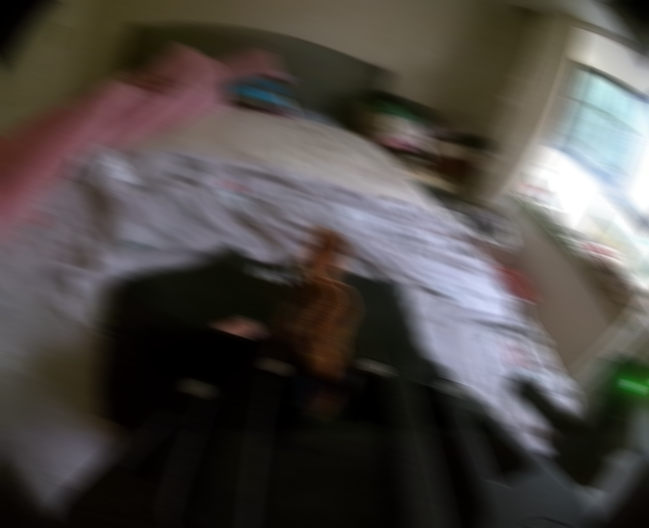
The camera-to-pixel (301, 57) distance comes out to 1411 millimeters.
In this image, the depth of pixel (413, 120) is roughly 1469 millimeters.
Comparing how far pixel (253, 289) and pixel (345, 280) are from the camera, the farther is pixel (345, 280).
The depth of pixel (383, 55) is 1607 millimeters.
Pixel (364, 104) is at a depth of 1701 millimeters.
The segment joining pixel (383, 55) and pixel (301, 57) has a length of 765 millimeters.
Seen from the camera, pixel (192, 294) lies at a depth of 260 millimeters.
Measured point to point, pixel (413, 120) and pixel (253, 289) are 1686 millimeters apart.
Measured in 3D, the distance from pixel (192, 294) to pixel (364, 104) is 1974 millimeters.
